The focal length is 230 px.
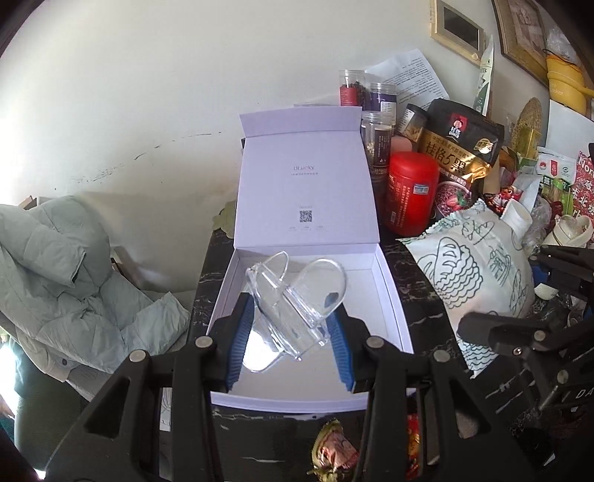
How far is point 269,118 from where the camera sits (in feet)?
1.244

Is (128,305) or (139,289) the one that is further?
(139,289)

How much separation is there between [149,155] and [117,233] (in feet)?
1.035

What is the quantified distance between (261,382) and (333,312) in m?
0.199

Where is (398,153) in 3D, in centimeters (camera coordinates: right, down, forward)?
(20.6, -16.1, 37.9)

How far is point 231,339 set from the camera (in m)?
0.079

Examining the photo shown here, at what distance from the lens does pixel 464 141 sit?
0.312 meters

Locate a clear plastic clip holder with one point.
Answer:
(295,307)

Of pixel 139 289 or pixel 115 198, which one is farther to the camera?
pixel 139 289

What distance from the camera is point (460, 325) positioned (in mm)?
87

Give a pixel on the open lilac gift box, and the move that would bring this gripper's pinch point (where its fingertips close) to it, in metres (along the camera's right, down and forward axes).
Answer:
[402,326], offset (0.129, 0.067, 0.094)

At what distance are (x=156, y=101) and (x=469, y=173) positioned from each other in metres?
0.703

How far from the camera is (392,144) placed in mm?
400

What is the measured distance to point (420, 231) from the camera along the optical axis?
410mm

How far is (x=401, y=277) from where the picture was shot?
34.3 centimetres

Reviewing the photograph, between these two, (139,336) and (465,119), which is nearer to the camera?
(465,119)

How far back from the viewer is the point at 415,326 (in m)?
0.268

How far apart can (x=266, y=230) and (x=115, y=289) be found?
626mm

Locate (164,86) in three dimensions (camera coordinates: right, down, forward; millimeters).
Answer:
(-298, -361, 393)
